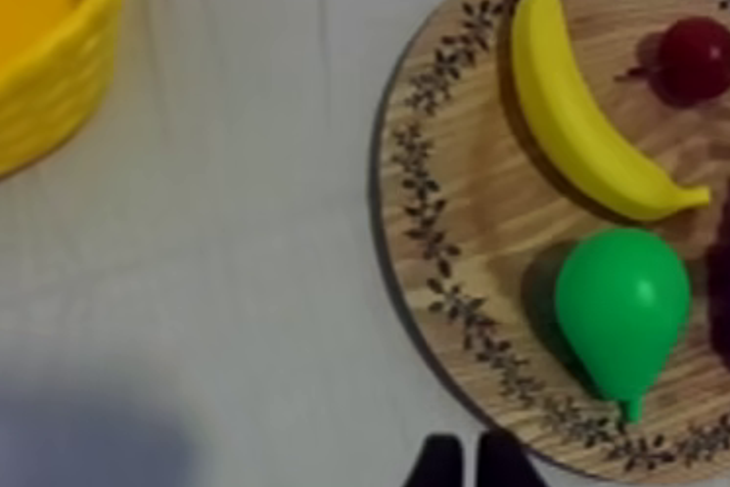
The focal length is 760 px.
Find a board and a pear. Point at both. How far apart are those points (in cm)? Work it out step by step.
Board: at (413, 182), depth ≈ 40.3 cm
Pear: at (623, 300), depth ≈ 37.0 cm
Difference in the image plane ≈ 12.3 cm
Depth difference = 40.3 − 37.0 = 3.3 cm
Total distance = √(difference in the image plane² + depth difference²) = √(12.3² + 3.3²) = 12.7 cm
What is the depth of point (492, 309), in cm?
40.7
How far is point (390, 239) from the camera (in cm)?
39.4
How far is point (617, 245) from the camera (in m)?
0.38
